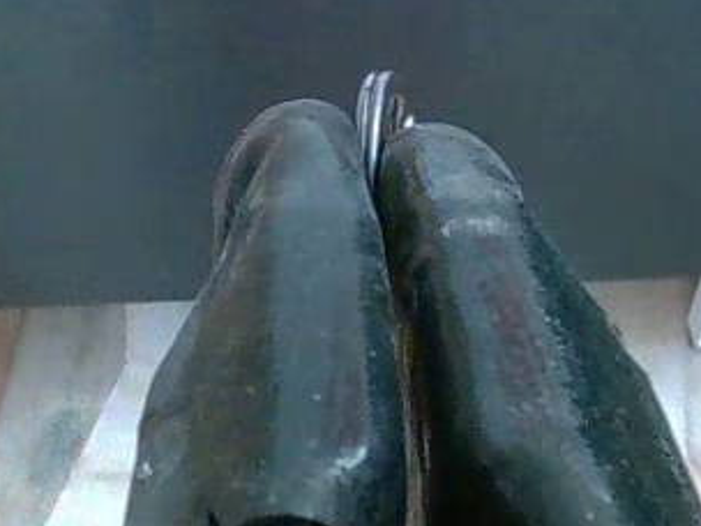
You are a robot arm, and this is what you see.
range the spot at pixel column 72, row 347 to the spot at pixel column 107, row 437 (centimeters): 12.7
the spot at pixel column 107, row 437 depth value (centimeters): 94.8
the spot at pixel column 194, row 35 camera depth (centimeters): 58.8
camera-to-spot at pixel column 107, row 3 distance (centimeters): 56.7
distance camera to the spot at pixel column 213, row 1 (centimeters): 57.1
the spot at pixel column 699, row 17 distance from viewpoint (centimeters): 59.9
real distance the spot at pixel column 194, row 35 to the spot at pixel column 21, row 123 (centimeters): 14.3
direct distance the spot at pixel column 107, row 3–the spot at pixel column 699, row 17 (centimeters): 38.1
